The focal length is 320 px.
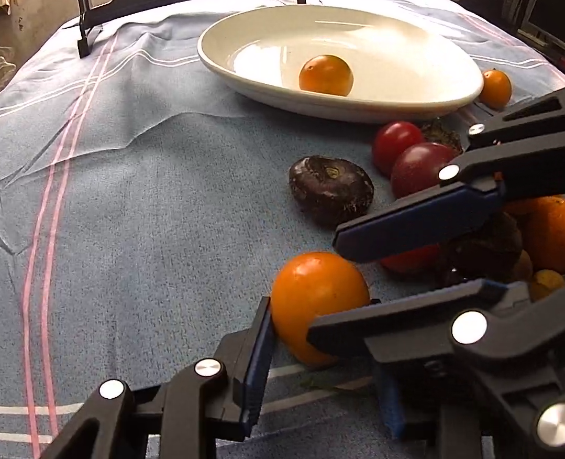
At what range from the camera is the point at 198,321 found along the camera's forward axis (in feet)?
0.411

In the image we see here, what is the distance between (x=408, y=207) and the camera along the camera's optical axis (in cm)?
9.8

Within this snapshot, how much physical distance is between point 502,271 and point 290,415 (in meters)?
0.097

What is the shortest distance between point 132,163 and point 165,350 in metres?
0.124

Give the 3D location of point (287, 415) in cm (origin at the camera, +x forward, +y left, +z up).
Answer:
(9.9, 0.0, -6.5)

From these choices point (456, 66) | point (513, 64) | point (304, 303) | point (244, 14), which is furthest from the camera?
point (513, 64)

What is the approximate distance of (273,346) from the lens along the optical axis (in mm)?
109

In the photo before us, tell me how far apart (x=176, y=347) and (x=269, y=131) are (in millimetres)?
142

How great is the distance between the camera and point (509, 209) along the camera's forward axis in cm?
12.5

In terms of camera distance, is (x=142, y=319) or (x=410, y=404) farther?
(x=142, y=319)

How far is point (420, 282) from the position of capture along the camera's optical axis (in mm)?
135

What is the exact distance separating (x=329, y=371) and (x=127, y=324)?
86 millimetres

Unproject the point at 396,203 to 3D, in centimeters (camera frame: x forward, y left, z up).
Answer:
(10.3, -3.8, 0.9)

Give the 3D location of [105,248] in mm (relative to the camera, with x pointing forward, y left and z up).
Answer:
(147, 91, -10)

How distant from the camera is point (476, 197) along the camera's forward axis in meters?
0.086

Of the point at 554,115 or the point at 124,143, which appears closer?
the point at 554,115

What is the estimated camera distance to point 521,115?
0.305 feet

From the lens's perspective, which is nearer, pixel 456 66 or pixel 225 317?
pixel 225 317

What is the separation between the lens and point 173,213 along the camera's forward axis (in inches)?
6.31

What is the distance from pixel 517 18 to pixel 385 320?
1.837 meters

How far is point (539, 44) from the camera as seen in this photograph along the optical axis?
779 millimetres

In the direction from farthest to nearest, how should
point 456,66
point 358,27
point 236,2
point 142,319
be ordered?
point 236,2
point 358,27
point 456,66
point 142,319

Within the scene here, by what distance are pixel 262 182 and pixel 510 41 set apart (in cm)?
59.8
